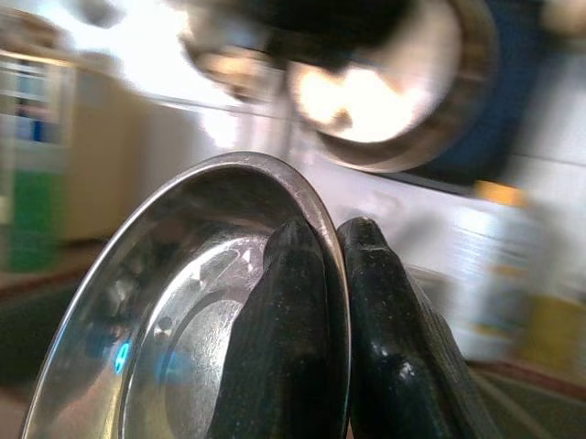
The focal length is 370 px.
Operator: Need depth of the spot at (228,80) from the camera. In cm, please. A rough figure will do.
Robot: 40
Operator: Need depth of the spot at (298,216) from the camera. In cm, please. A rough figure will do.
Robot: 10
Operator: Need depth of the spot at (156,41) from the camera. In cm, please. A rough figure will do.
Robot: 67
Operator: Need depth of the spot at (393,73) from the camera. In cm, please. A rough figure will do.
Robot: 45
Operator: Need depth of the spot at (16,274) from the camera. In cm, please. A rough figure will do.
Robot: 47
